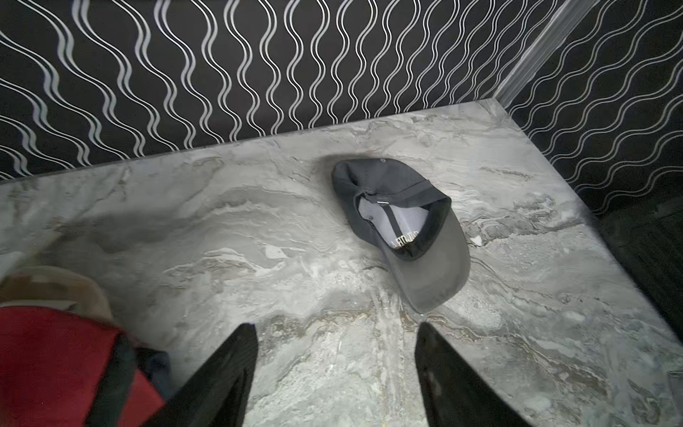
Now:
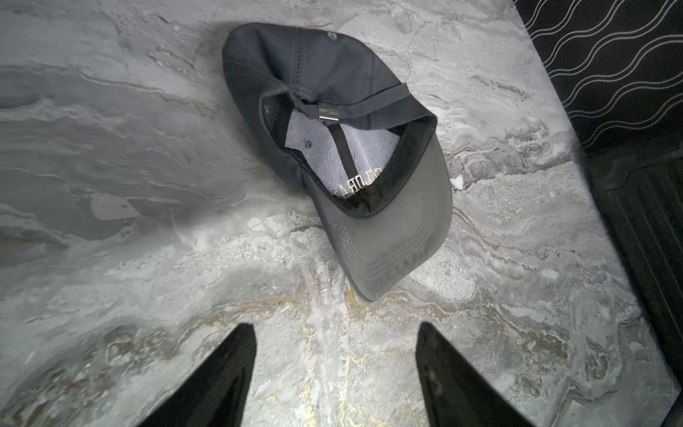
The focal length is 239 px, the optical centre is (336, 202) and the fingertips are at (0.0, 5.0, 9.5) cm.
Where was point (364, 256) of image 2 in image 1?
[411, 285]
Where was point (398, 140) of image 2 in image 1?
[428, 213]
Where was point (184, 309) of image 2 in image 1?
[307, 310]
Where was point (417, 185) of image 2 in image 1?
[442, 241]
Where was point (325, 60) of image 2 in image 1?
[380, 172]
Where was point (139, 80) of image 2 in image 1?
[285, 189]
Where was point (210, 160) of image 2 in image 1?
[318, 227]
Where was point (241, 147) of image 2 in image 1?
[334, 220]
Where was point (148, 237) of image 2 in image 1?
[289, 268]
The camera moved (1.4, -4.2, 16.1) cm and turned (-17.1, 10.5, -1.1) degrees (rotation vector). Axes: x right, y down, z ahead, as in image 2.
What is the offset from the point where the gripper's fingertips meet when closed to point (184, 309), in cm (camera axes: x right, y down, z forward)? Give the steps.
In image 1: (307, 310)
Lens distortion: small
Corrected for the turn = (307, 310) rotated by (17.1, -10.5, 1.1) degrees = (264, 234)
Disparity in x = 264 - 184 = 80 px
Pixels from centre = 264 - 336 = -72 px
Depth = (focal length · move right - pixels from centre · move ahead) / disparity = (239 · 1.4 - (-72) · 16.1) / 80 = (334.6 - (-1159.2)) / 80 = 1493.8 / 80 = 18.7 cm
Right of the camera ≈ -11.8 cm
Down from the camera ≈ 8.0 cm
Offset = (right, down, depth) - fingertips = (-11.8, 8.0, 18.7) - (0.0, 5.0, 9.5) = (-11.8, 3.0, 9.2) cm
If I closed now, would that point be between the fingertips? no
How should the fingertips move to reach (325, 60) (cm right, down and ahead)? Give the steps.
In image 1: (380, 172)
Lens distortion: small, but non-square pixels can throw off triangulation
Depth by eye ≈ 22.1 cm
Right of the camera ≈ -1.0 cm
Down from the camera ≈ -12.3 cm
Offset = (right, down, depth) - fingertips = (-1.0, -12.3, 22.1) - (0.0, 5.0, 9.5) = (-1.0, -17.3, 12.6) cm
If I closed now, would that point be between the fingertips? no
